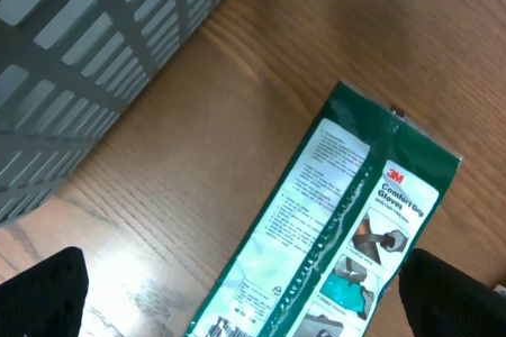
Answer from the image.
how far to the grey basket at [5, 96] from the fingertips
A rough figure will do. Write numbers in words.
Four inches
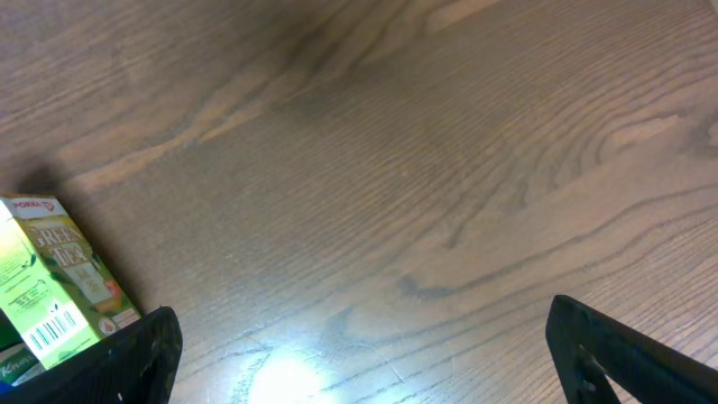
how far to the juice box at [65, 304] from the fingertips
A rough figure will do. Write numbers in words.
Nine inches
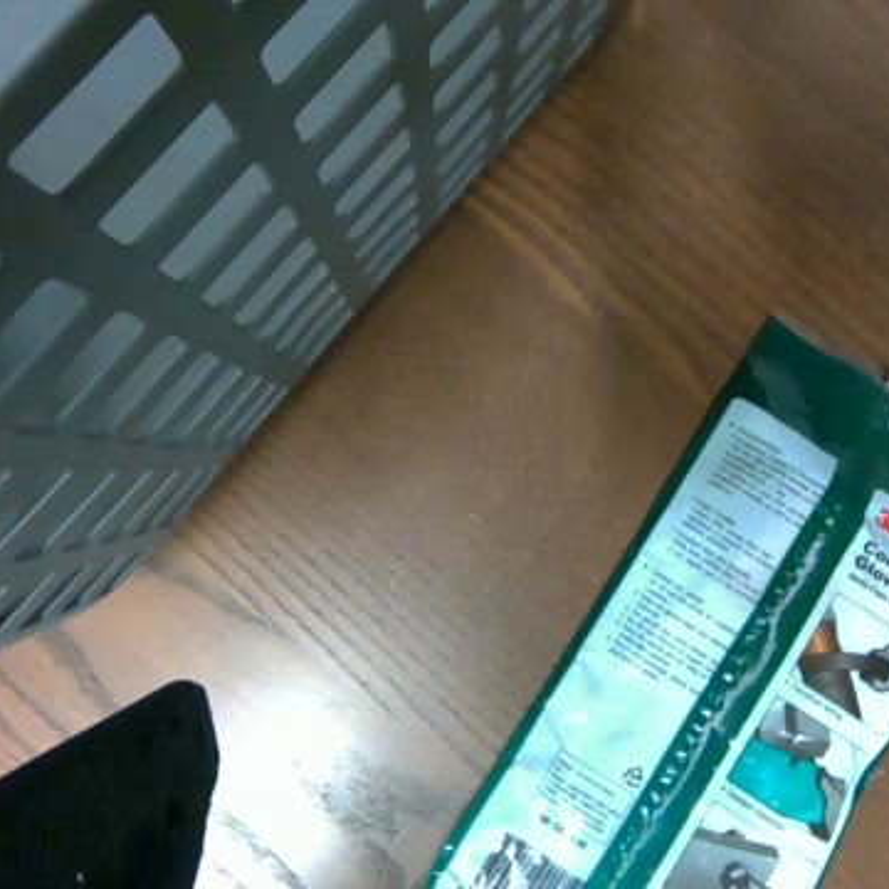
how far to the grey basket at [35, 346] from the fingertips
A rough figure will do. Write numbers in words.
Four inches
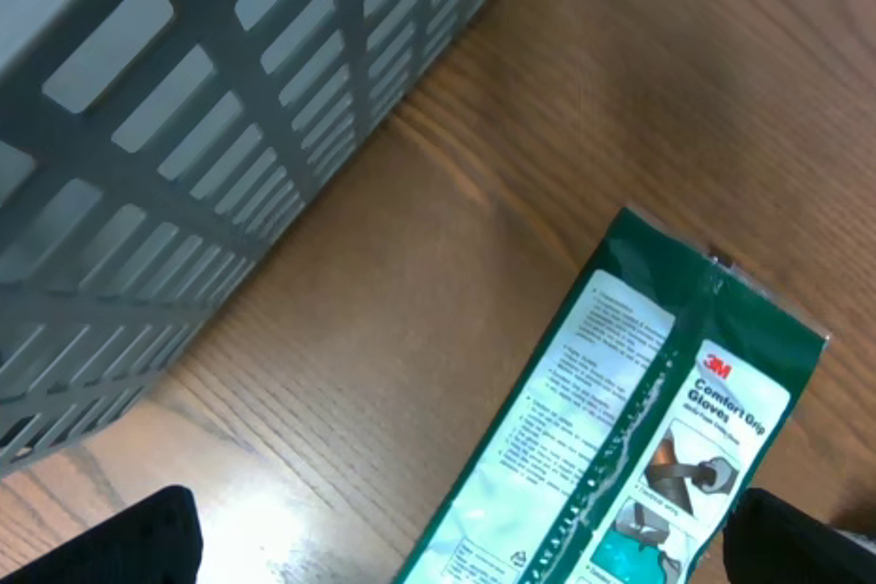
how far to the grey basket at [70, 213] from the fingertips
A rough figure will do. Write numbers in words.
Four inches
